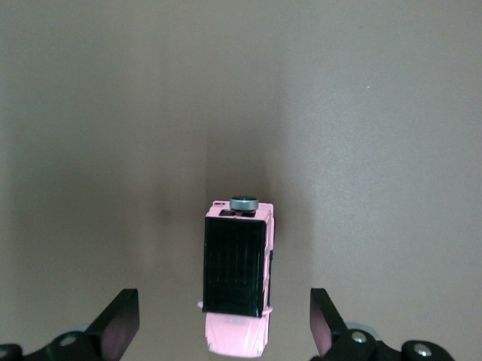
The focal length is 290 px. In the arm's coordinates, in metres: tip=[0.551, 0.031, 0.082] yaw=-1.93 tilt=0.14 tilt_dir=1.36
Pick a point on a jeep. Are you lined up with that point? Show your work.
Jeep: at (236, 277)
Spot straight below the gripper: (235, 269)
Offset right in the picture ≈ 0.001 m
Offset up in the picture ≈ -0.006 m
Picture right, in the arm's axes = (cos(yaw), sin(yaw)) = (cos(-1.93), sin(-1.93)) = (-0.352, -0.936)
Picture up, in the arm's axes = (-sin(yaw), cos(yaw)) = (0.936, -0.352)
Move = offset right · picture right + offset up · picture up = 0.001 · (-0.352, -0.936) + (-0.006) · (0.936, -0.352) = (-0.006, 0.001) m
New position = tip + move = (0.551, 0.031) + (-0.006, 0.001) = (0.545, 0.032) m
Length of the move = √((-0.006)² + 0.001²) = 0.006 m
Lined up (within 0.02 m)? 0.006 < 0.02, so yes
